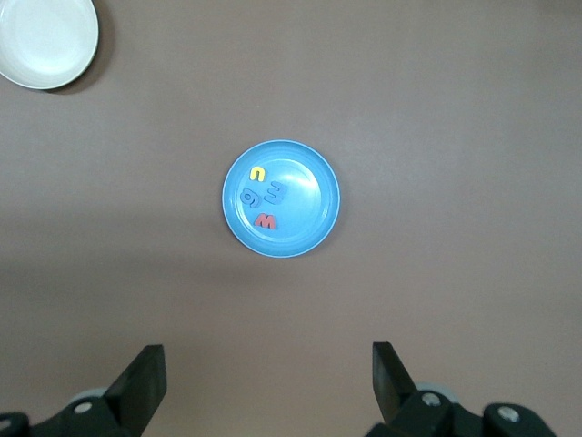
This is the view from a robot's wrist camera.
The image puts the cream plate located at (45, 41) at a depth of 59.0 centimetres.
The physical width of the blue plate located at (313, 218) comes out to 19.9 centimetres.
